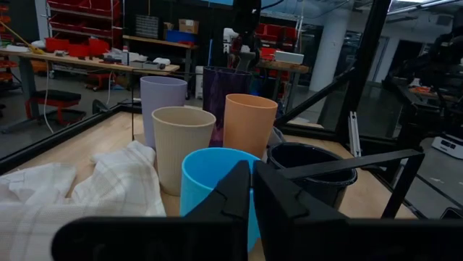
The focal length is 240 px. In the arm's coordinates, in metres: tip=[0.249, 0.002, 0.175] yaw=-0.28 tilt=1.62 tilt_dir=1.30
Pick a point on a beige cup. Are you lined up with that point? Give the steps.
Beige cup: at (192, 133)
Spot straight below the gripper: below the image
Offset right in the image ≈ -0.055 m
Offset up in the image ≈ 0.172 m
Image right, in the arm's axes = (cos(yaw), sin(yaw)) = (cos(-0.28), sin(-0.28)) = (0.961, -0.276)
Image up, in the arm's axes = (-sin(yaw), cos(yaw)) = (0.276, 0.961)
Move = offset right × image right + offset up × image up = -0.055 × (0.961, -0.276) + 0.172 × (0.276, 0.961) = (-0.005, 0.180) m
Goal = tip + move = (0.249, 0.002) + (-0.005, 0.180) = (0.244, 0.182) m
Distance to move = √((-0.005)² + 0.180²) = 0.180 m
Lined up (within 0.02 m)? 0.180 ≥ 0.02, so no
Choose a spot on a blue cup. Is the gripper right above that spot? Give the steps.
Blue cup: at (207, 164)
Spot straight below the gripper: below the image
Offset right in the image ≈ -0.030 m
Offset up in the image ≈ 0.140 m
Image right, in the arm's axes = (cos(yaw), sin(yaw)) = (cos(-0.28), sin(-0.28)) = (0.961, -0.276)
Image up, in the arm's axes = (-sin(yaw), cos(yaw)) = (0.276, 0.961)
Move = offset right × image right + offset up × image up = -0.030 × (0.961, -0.276) + 0.140 × (0.276, 0.961) = (0.010, 0.143) m
Goal = tip + move = (0.249, 0.002) + (0.010, 0.143) = (0.259, 0.145) m
Distance to move = √(0.010² + 0.143²) = 0.143 m
Lined up (within 0.02 m)? 0.143 ≥ 0.02, so no
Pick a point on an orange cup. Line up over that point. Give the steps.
Orange cup: at (249, 109)
Spot straight below the gripper: below the image
Offset right in the image ≈ 0.013 m
Offset up in the image ≈ 0.209 m
Image right, in the arm's axes = (cos(yaw), sin(yaw)) = (cos(-0.28), sin(-0.28)) = (0.961, -0.276)
Image up, in the arm's axes = (-sin(yaw), cos(yaw)) = (0.276, 0.961)
Move = offset right × image right + offset up × image up = 0.013 × (0.961, -0.276) + 0.209 × (0.276, 0.961) = (0.070, 0.197) m
Goal = tip + move = (0.249, 0.002) + (0.070, 0.197) = (0.319, 0.199) m
Distance to move = √(0.070² + 0.197²) = 0.209 m
Lined up already (within 0.02 m)? 0.209 ≥ 0.02, so no
